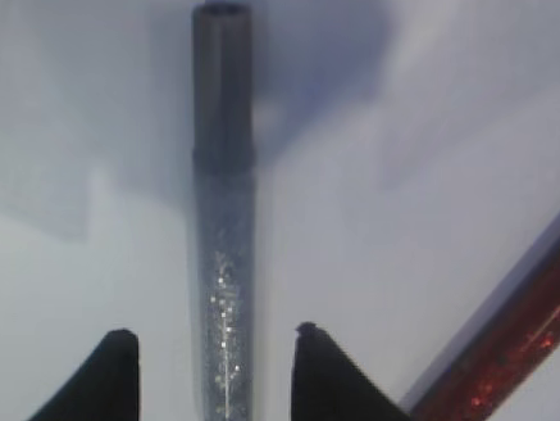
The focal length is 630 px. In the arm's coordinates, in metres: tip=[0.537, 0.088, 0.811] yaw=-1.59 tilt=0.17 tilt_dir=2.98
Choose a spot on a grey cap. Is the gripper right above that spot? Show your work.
Grey cap: pixel (223, 87)
Where the gripper would land: (220, 258)
Error right in the image ≈ 0.000 m
Error up in the image ≈ 0.043 m
Image right, in the arm's axes = (cos(yaw), sin(yaw)) = (cos(-1.59), sin(-1.59)) = (-0.019, -1.000)
Image up, in the arm's axes = (-sin(yaw), cos(yaw)) = (1.000, -0.019)
Move = error right × image right + error up × image up = 0.000 × (-0.019, -1.000) + 0.043 × (1.000, -0.019) = (0.043, -0.001) m
Goal = tip + move = (0.537, 0.088) + (0.043, -0.001) = (0.580, 0.087) m
Length of the move = √(0.043² + (-0.001)²) = 0.043 m
Lined up (within 0.02 m)? 0.043 ≥ 0.02, so no
